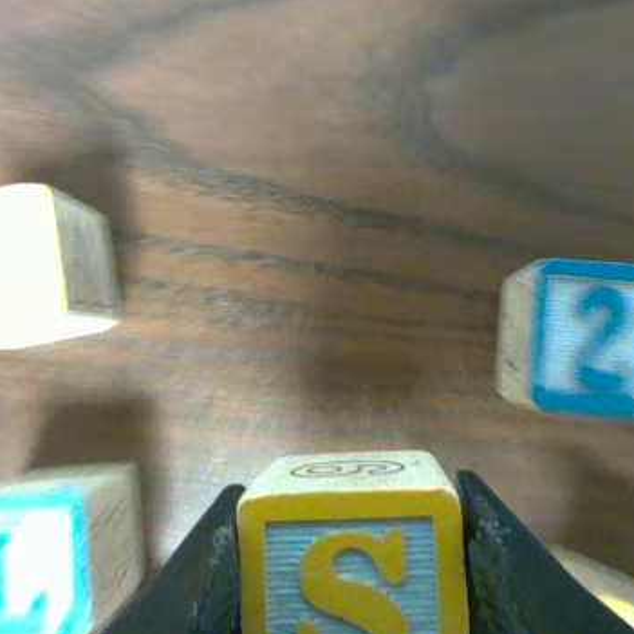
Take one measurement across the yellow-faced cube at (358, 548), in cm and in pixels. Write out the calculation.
Actual size ≈ 2.9 cm
Edges: (241, 548), (461, 548)
Apparent size = 461 − 241 = 220 px
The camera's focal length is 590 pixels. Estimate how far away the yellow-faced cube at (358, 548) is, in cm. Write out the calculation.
Distance = focal length × actual size ÷ apparent size = 590 × 2.9 ÷ 220 = 7.8 cm
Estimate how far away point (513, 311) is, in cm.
13.2
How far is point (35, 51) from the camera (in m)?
0.16
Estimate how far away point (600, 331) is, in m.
0.12
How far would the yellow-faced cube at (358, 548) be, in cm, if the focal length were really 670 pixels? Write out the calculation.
Distance = focal length × actual size ÷ apparent size = 670 × 2.9 ÷ 220 = 8.8 cm
